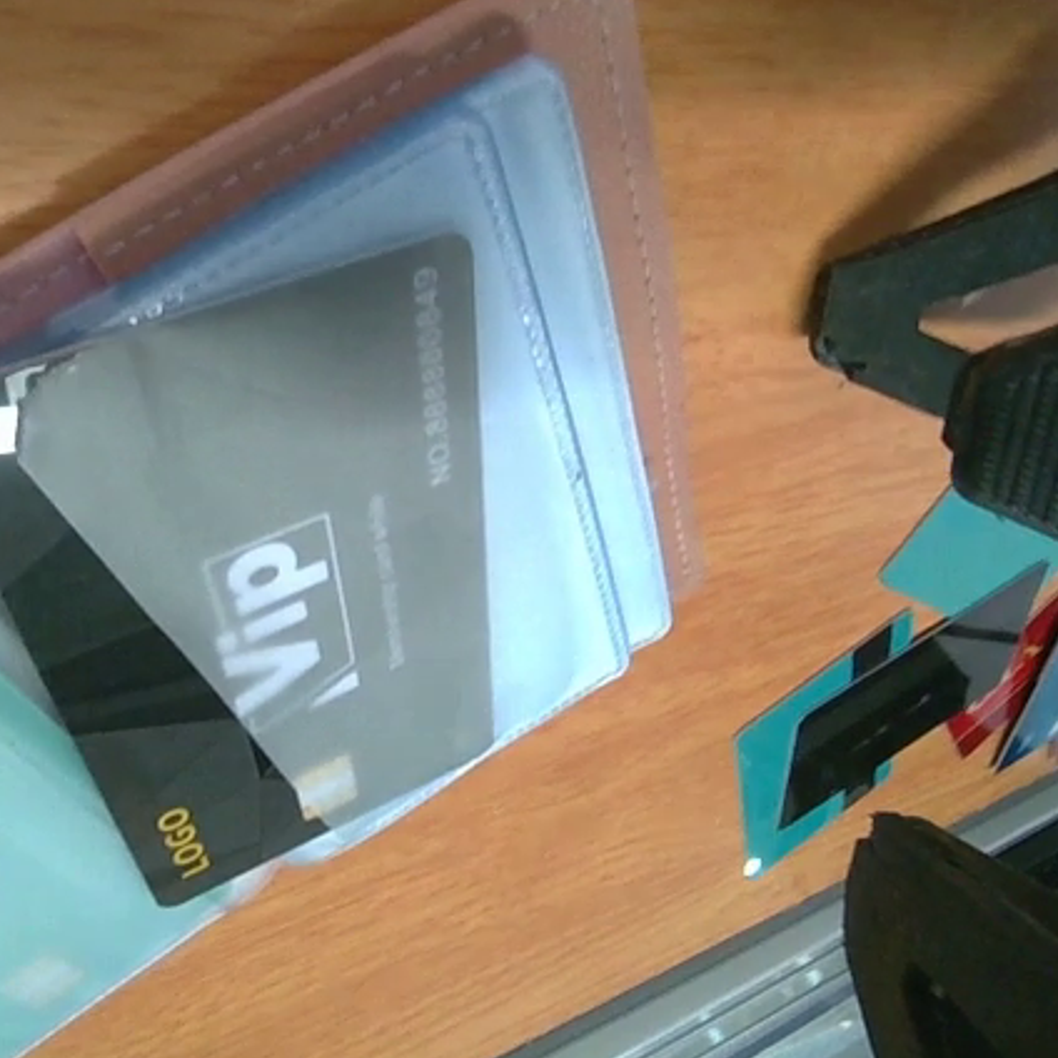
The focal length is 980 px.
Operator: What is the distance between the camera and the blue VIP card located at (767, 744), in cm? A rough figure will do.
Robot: Around 23 cm
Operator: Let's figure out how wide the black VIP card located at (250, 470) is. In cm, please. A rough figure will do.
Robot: Around 5 cm
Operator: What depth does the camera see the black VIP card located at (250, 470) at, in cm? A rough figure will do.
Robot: Around 10 cm
